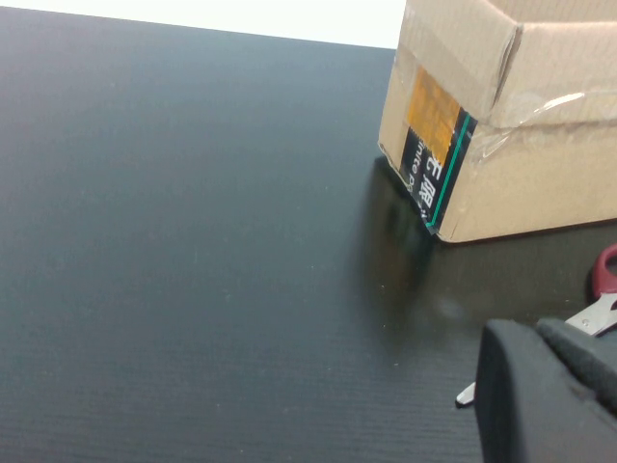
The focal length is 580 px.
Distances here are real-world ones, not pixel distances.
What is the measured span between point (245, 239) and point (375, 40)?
0.318 metres

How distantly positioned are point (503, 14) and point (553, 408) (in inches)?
8.99

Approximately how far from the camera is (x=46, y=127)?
39.3cm

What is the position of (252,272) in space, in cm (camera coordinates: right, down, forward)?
(-2.8, 1.5, 31.0)

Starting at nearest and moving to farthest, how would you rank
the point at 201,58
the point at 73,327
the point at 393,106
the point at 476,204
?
the point at 73,327 → the point at 476,204 → the point at 393,106 → the point at 201,58

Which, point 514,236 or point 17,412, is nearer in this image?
point 17,412

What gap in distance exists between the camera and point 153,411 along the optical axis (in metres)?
0.243

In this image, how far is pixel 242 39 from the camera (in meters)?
0.544

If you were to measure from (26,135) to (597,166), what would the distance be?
35.1 cm

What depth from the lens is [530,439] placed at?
6.9 cm

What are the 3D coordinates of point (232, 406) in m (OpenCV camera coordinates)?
(-0.031, 0.069, 0.249)

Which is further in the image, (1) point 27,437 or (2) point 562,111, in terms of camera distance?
(2) point 562,111

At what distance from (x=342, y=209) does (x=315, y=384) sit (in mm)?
132

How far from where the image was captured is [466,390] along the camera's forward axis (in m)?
0.268

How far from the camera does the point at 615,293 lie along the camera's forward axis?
31.8 cm

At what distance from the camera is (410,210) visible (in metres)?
0.369

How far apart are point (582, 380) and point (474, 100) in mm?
225

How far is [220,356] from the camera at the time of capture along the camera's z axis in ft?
0.877

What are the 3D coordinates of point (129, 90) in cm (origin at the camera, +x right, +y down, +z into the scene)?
(-13.3, -11.7, 44.6)

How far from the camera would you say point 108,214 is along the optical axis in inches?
13.12

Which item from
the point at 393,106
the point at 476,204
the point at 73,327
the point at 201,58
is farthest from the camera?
the point at 201,58

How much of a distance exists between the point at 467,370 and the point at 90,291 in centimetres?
18.5
